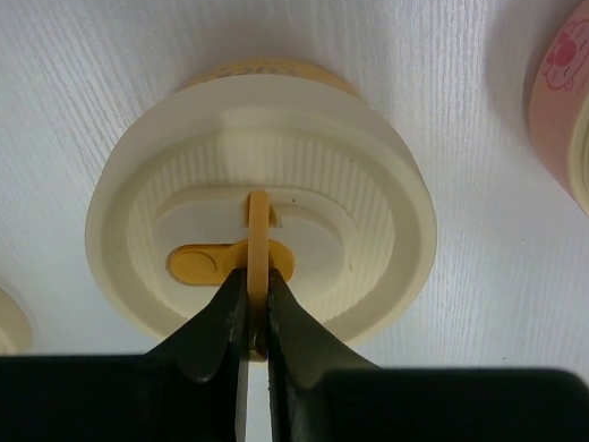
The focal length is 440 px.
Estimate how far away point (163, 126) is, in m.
0.123
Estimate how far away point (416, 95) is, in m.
0.189
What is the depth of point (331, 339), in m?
0.085
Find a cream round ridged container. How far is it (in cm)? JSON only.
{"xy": [281, 127], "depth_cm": 12.1}
